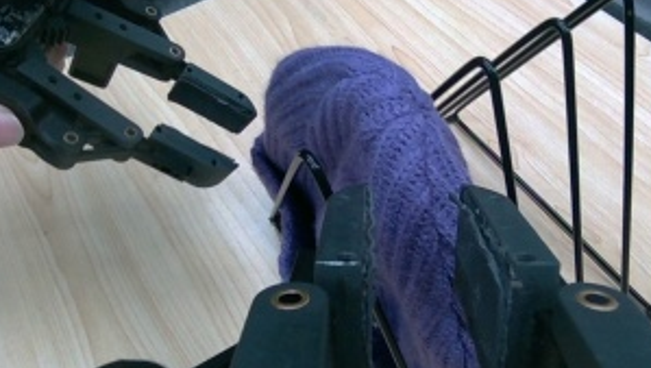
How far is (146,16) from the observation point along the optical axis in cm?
22.7

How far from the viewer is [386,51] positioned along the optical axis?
40.2 cm

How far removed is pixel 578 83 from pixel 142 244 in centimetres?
34.8

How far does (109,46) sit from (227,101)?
0.183ft

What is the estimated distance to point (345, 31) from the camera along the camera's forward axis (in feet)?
1.38

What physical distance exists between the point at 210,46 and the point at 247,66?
0.144 feet

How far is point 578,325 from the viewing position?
59 millimetres

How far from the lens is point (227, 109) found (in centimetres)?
24.5

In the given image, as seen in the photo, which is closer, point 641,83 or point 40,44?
point 40,44

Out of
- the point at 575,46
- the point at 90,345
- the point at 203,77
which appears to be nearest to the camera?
the point at 203,77

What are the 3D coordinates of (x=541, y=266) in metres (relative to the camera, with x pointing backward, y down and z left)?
(-0.069, 0.013, -0.033)

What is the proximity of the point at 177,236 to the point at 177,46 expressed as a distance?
14.3 cm

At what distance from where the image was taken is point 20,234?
34.3 centimetres

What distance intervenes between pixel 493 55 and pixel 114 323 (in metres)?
0.34

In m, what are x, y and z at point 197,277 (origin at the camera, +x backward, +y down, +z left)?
(-0.310, 0.060, 0.081)

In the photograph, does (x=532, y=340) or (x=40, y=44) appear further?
(x=40, y=44)

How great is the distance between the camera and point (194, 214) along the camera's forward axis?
0.34m

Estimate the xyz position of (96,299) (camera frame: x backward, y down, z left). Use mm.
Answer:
(-310, 73, 142)

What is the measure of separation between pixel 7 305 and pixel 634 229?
0.40 meters

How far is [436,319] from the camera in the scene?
0.13 metres

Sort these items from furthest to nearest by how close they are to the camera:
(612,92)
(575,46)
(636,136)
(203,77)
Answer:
(575,46), (612,92), (636,136), (203,77)

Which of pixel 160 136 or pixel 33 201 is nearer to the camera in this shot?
pixel 160 136

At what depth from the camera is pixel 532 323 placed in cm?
7.1
